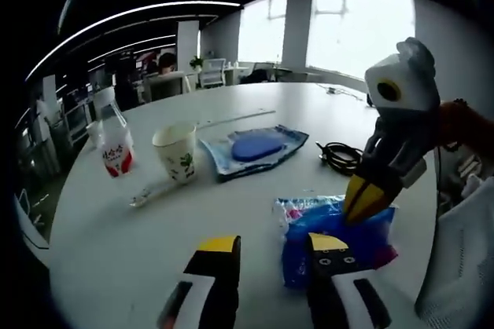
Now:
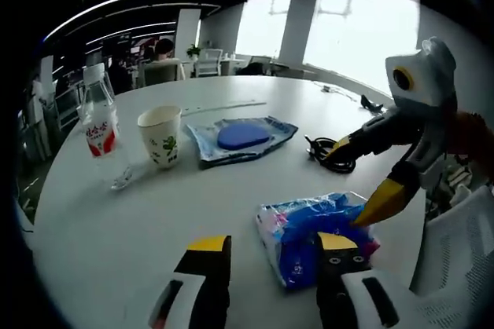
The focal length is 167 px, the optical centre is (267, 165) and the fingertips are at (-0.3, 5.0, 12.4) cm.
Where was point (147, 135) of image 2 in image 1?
[164, 154]
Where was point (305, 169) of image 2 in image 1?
[318, 175]
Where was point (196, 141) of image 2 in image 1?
[211, 156]
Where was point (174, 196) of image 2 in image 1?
[195, 211]
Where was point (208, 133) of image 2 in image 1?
[222, 147]
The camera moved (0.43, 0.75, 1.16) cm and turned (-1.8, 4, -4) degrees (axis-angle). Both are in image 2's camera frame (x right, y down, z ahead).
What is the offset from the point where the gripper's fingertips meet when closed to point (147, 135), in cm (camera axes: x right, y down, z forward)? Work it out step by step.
Match in image 1: (164, 154)
Lens distortion: too large to triangulate
Depth: about 17.3 cm
Right of the camera: about -15.6 cm
Down from the camera: about -3.9 cm
From the fingertips = (right, down, depth) - fingertips = (-15.6, -3.9, 17.3) - (-0.3, 5.0, 12.4) = (-15.3, -8.9, 4.9) cm
Would closing now pinch that exact spot? no
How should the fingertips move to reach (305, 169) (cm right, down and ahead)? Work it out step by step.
Match in image 1: (318, 175)
Lens distortion: small
Without the rotation = (318, 175) rotated by (1.8, -4, 4) degrees = (305, 173)
Parallax in y = 173 - 169 = 4 px, too small to triangulate
Depth: about 27.8 cm
Right of the camera: about 6.5 cm
Down from the camera: about 0.8 cm
From the fingertips = (right, down, depth) - fingertips = (6.5, 0.8, 27.8) - (-0.3, 5.0, 12.4) = (6.8, -4.2, 15.4) cm
Would closing now pinch that exact spot? no
